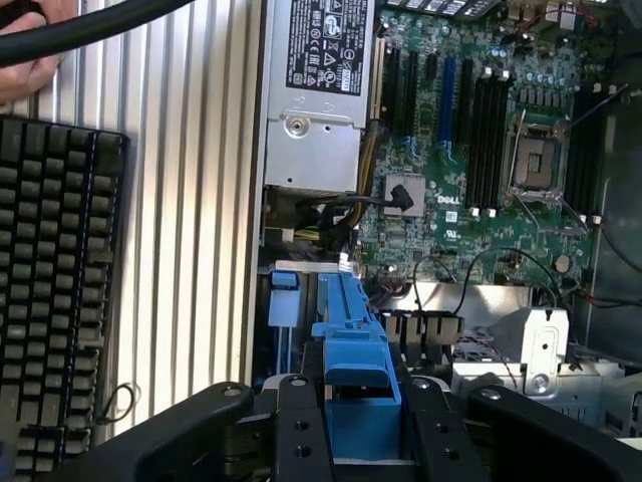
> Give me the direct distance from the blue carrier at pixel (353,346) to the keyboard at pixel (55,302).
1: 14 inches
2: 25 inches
1
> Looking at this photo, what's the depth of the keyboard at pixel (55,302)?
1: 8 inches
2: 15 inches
2
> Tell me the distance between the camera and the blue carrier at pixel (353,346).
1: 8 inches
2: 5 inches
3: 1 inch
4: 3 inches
2
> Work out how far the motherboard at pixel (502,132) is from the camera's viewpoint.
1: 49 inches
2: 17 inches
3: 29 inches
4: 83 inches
2
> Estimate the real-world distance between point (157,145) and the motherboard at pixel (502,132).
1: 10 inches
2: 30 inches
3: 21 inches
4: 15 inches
4
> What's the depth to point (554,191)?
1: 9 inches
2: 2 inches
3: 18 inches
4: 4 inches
3
